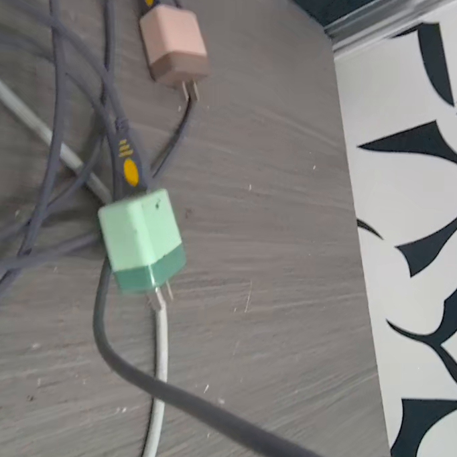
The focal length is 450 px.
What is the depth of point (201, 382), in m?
0.32
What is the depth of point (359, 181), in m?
0.65
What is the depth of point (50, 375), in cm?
23.4
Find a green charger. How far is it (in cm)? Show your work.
Pixel: (138, 221)
Endpoints: (106, 252), (179, 233)
Size in pixels = √((179 − 106)² + (252 − 233)²) = 75 px
Real size ≈ 4.1 cm
Depth = focal length × real size ÷ size in pixels = 450 × 4.1 ÷ 75 = 24.6 cm
